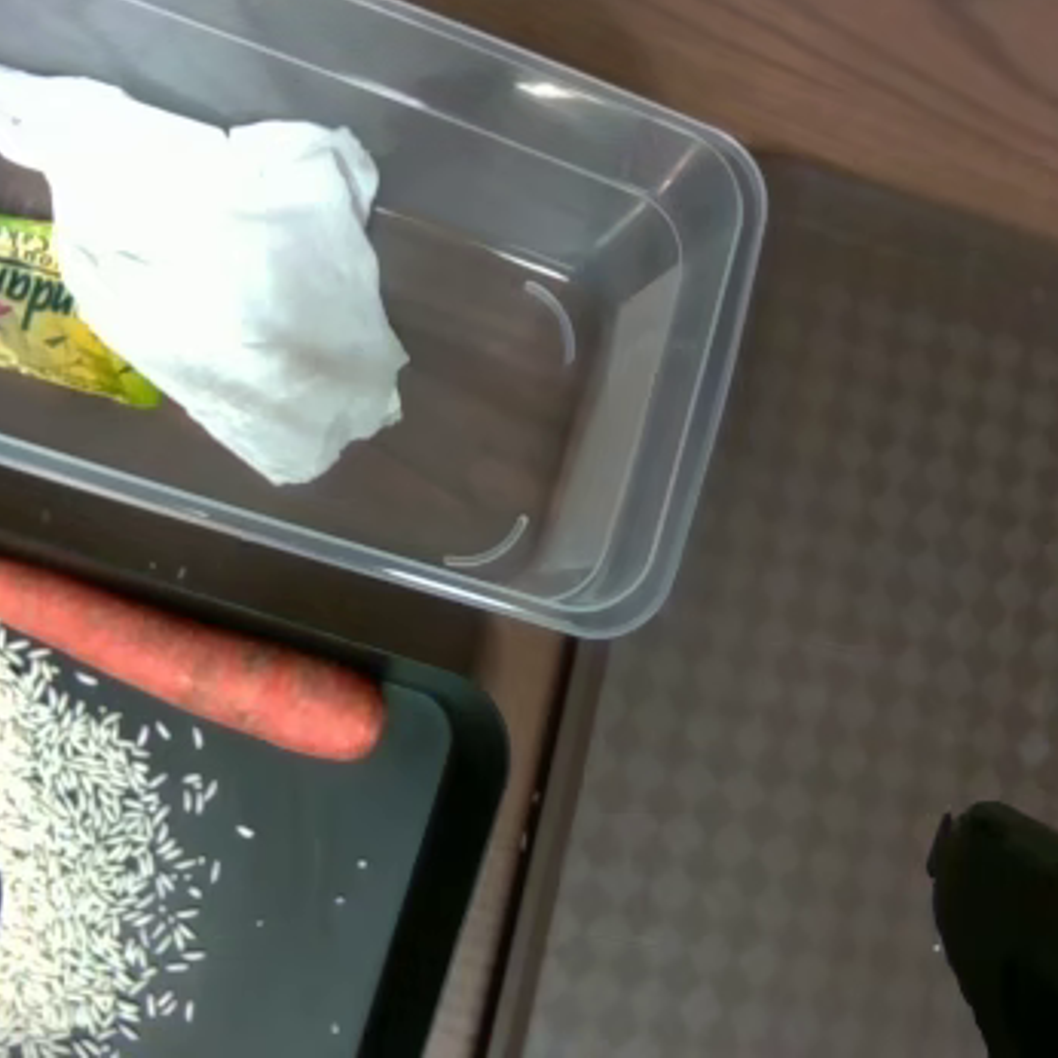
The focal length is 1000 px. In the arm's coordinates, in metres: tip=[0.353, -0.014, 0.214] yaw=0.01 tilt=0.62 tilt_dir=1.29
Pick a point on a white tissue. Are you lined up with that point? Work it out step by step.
White tissue: at (221, 273)
Where the gripper would land, going straight down: (329, 713)
Error right in the image: about -0.036 m
Error up in the image: about 0.127 m
Image right, in the arm's axes = (cos(yaw), sin(yaw)) = (cos(0.01), sin(0.01)) = (1.000, 0.010)
Image up, in the arm's axes = (-sin(yaw), cos(yaw)) = (-0.010, 1.000)
Move = error right * image right + error up * image up = -0.036 * (1.000, 0.010) + 0.127 * (-0.010, 1.000) = (-0.037, 0.127) m
New position = tip + move = (0.353, -0.014) + (-0.037, 0.127) = (0.316, 0.113) m
Length of the move = sqrt((-0.037)^2 + 0.127^2) = 0.132 m
Lined up (within 0.02 m)? 0.132 >= 0.02, so no
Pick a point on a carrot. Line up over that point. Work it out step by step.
Carrot: at (273, 692)
Where the gripper would land, going straight down: (329, 713)
Error right in the image: about -0.016 m
Error up in the image: about 0.006 m
Image right, in the arm's axes = (cos(yaw), sin(yaw)) = (cos(0.01), sin(0.01)) = (1.000, 0.010)
Image up, in the arm's axes = (-sin(yaw), cos(yaw)) = (-0.010, 1.000)
Move = error right * image right + error up * image up = -0.016 * (1.000, 0.010) + 0.006 * (-0.010, 1.000) = (-0.016, 0.006) m
New position = tip + move = (0.353, -0.014) + (-0.016, 0.006) = (0.337, -0.008) m
Length of the move = sqrt((-0.016)^2 + 0.006^2) = 0.017 m
Lined up to begin with (within 0.02 m)? 0.017 < 0.02, so yes
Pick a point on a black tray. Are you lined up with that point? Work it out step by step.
Black tray: at (301, 995)
Where the gripper would land, going straight down: (329, 713)
Error right in the image: about -0.005 m
Error up in the image: about -0.086 m
Image right, in the arm's axes = (cos(yaw), sin(yaw)) = (cos(0.01), sin(0.01)) = (1.000, 0.010)
Image up, in the arm's axes = (-sin(yaw), cos(yaw)) = (-0.010, 1.000)
Move = error right * image right + error up * image up = -0.005 * (1.000, 0.010) + (-0.086) * (-0.010, 1.000) = (-0.004, -0.086) m
New position = tip + move = (0.353, -0.014) + (-0.004, -0.086) = (0.349, -0.100) m
Length of the move = sqrt((-0.004)^2 + (-0.086)^2) = 0.086 m
Lined up (within 0.02 m)? 0.086 >= 0.02, so no
